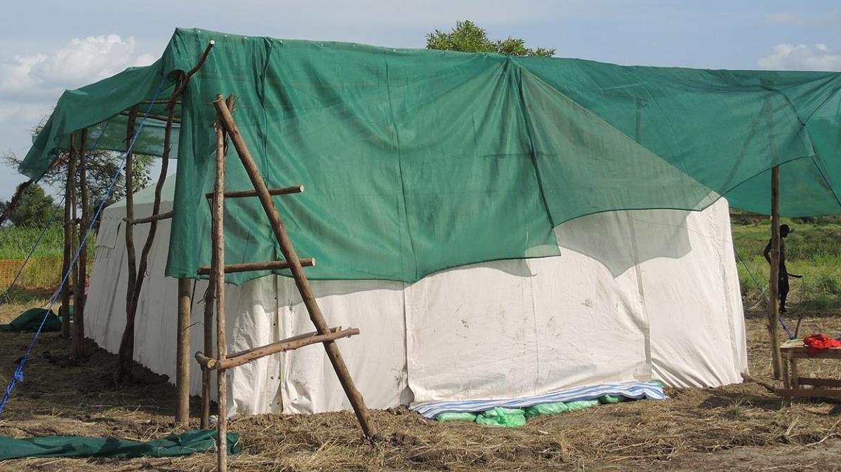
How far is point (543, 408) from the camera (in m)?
8.320
